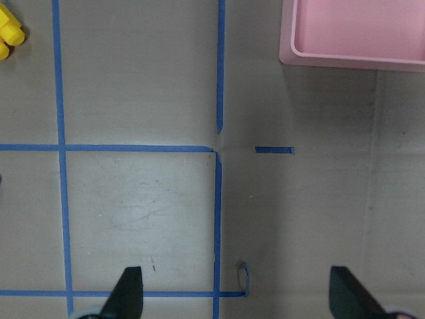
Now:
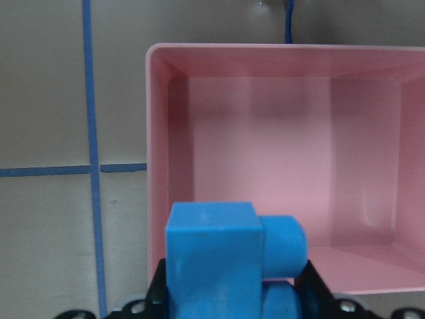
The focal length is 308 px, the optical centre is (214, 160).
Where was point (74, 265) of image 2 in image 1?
[197, 70]
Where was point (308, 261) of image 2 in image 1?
on the gripper
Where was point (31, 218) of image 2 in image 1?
[165, 25]
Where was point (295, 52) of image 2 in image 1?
out of view
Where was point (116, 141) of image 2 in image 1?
out of view
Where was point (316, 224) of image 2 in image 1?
[408, 49]
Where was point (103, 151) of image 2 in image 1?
out of view
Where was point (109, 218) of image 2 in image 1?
[230, 30]
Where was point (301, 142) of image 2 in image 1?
out of view
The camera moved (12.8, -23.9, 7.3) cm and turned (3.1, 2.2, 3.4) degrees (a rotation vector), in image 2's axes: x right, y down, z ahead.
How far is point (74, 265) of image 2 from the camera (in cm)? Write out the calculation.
Match in image 1: (197, 70)
Lens distortion: small
Without the rotation = (197, 70) rotated by (-3.1, -2.2, -3.4) degrees = (181, 89)
Parallax in y = 89 - 265 = -176 px
Pixels from centre = 89 - 160 = -71 px
Depth = (focal length · move down - pixels from centre · move ahead) / parallax = (308 · (-23.9) - (-71) · 7.3) / (-176) = (-7361.2 - (-518.3)) / (-176) = -6842.9 / (-176) = 38.9 cm
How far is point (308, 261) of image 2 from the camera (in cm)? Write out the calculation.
Match in image 1: it moves with the camera, so can't triangulate
Estimated depth ≈ 14.3 cm
